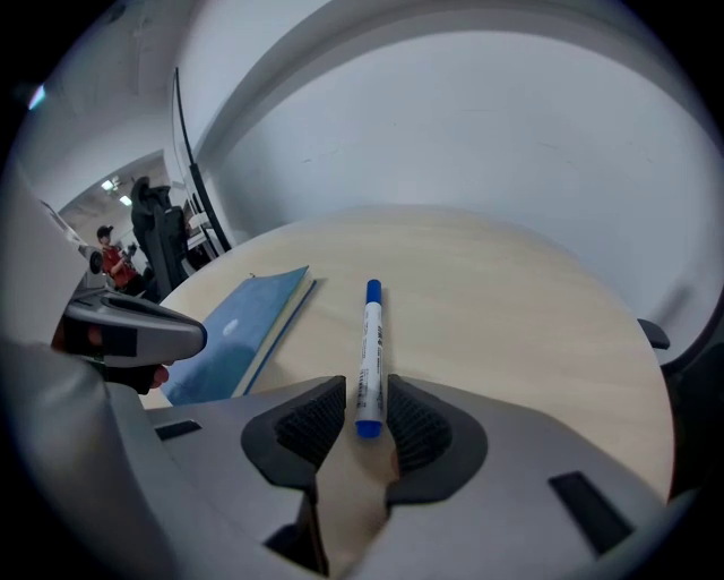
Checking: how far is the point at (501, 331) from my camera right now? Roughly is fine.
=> 13 cm
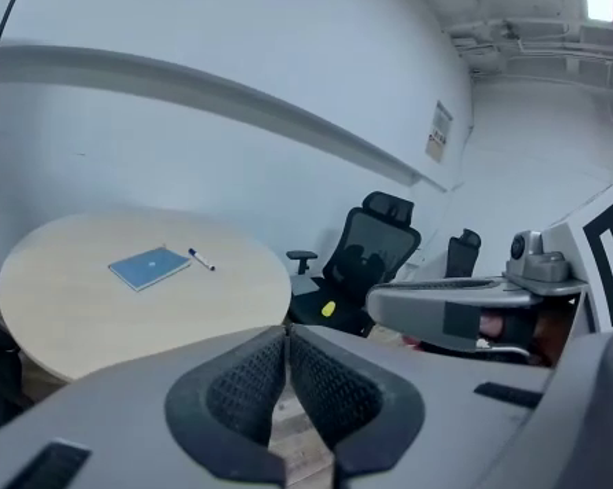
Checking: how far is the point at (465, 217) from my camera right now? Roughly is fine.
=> 245 cm
